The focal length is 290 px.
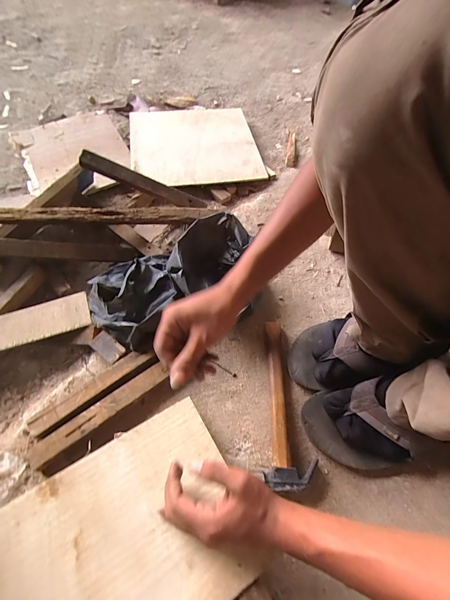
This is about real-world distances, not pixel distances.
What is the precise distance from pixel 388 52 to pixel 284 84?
1.102m

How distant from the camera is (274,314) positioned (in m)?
0.541

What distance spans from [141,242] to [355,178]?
0.491 m

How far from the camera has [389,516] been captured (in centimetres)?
38.4

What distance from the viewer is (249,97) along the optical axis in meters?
0.982

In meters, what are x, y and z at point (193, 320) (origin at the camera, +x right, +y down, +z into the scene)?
(-0.036, 0.024, 0.333)

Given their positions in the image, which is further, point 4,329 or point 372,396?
point 4,329

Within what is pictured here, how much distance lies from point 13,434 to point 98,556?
21.2 cm

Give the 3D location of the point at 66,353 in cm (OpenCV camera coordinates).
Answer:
(-27.3, 9.3, 50.4)

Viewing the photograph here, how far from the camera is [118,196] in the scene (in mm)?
712

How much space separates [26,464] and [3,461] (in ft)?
0.113

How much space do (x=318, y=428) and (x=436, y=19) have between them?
1.404ft

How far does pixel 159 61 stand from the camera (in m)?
1.100

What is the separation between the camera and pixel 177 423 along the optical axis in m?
0.412

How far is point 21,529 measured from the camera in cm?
34.0

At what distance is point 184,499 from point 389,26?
1.367 ft

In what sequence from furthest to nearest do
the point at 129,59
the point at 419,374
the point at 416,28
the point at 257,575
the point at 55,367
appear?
the point at 129,59, the point at 55,367, the point at 419,374, the point at 257,575, the point at 416,28

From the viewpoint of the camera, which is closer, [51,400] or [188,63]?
[51,400]

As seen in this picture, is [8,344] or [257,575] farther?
[8,344]

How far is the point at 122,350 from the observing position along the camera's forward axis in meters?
0.470

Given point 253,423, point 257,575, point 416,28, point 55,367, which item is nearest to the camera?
point 416,28

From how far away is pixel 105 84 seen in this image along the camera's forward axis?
98.8 centimetres

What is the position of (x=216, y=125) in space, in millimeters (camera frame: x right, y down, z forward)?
(-25, -498, 831)
